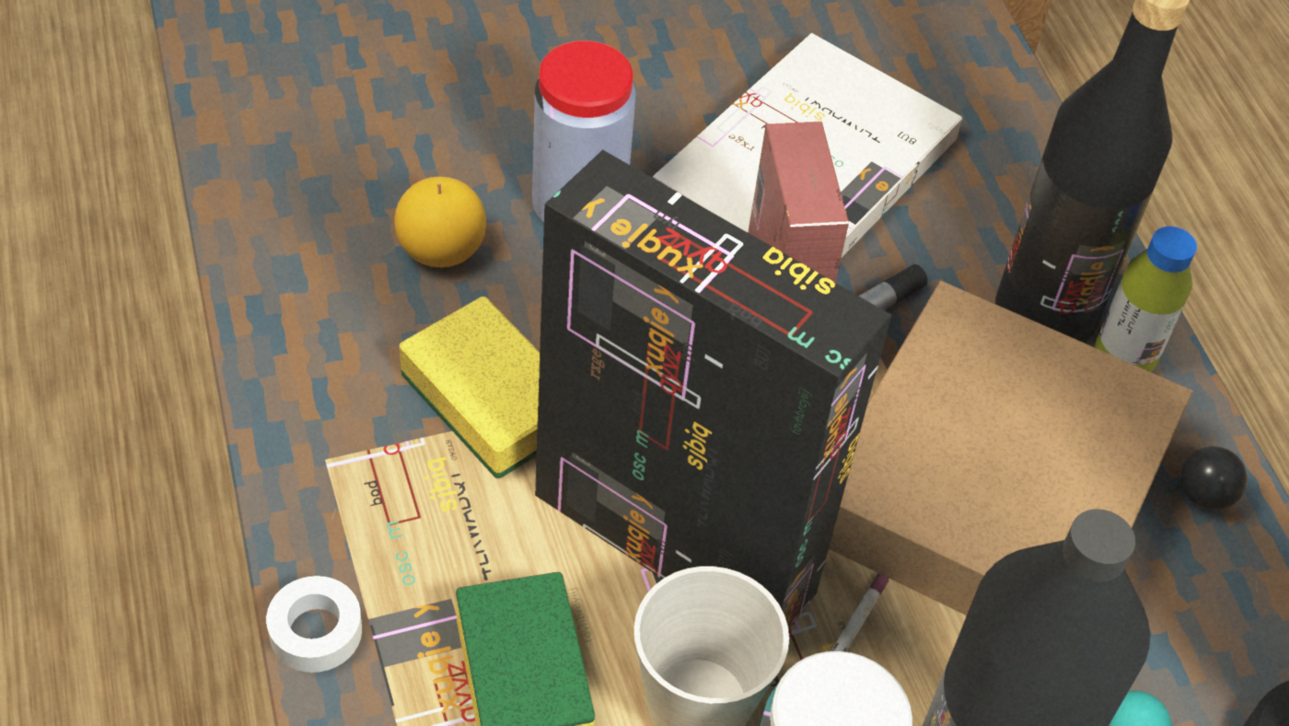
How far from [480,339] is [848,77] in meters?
0.394

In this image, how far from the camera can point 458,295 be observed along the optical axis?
1321mm

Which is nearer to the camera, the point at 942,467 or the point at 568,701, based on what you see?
the point at 568,701

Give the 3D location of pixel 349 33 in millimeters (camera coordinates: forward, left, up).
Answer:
(1479, 236, 263)

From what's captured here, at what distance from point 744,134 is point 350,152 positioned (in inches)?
11.77

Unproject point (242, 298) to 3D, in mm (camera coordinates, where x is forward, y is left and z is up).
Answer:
(1306, 284, 45)

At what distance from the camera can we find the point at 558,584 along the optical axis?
3.732 feet

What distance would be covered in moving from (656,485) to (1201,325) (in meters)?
1.274

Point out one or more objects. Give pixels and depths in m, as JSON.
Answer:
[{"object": "battery", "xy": [897, 287], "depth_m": 1.329}, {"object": "box", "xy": [994, 446], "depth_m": 1.205}]

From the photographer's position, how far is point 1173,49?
250.0cm

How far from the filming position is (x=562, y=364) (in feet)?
3.581

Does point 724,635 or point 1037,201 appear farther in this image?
point 1037,201

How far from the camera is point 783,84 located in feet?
4.727

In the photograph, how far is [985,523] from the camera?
1.167m

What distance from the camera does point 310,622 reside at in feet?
3.782

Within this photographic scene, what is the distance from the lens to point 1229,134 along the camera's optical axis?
2.405 metres

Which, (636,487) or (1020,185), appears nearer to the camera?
(636,487)

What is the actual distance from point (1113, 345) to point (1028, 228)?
11.0cm
